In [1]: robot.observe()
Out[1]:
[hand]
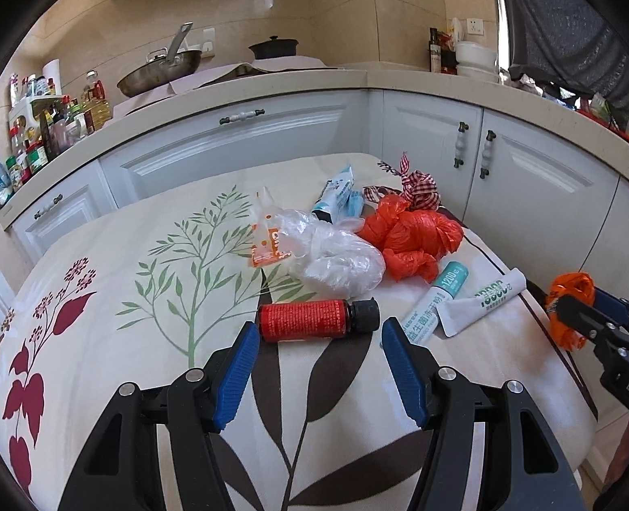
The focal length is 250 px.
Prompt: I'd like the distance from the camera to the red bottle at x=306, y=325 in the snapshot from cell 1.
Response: ~135 millimeters

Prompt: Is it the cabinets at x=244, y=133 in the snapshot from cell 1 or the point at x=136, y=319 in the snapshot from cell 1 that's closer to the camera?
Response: The point at x=136, y=319 in the snapshot from cell 1

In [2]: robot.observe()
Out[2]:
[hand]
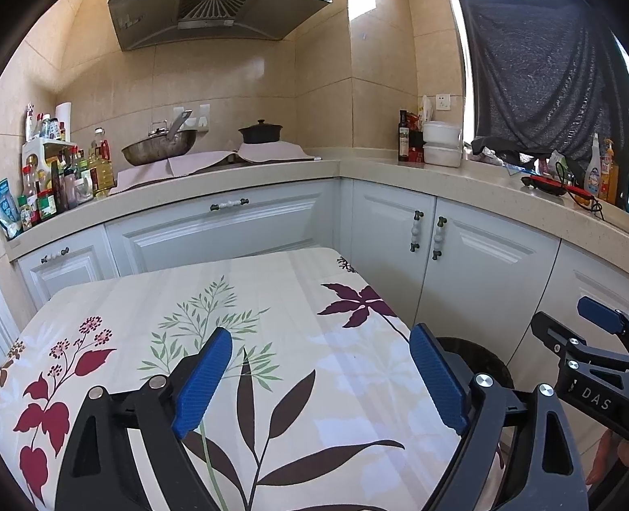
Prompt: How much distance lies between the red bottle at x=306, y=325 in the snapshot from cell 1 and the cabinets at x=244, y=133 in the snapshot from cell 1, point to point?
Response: ~606 millimeters

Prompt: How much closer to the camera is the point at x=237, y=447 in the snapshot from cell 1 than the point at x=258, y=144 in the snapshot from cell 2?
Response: 786 millimeters

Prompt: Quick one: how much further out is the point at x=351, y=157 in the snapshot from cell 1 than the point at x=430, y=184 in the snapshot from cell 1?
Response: ~238 millimeters

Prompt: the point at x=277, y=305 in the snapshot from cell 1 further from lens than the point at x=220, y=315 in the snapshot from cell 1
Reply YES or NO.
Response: NO

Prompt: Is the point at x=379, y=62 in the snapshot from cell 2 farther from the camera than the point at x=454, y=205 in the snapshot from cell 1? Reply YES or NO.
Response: YES

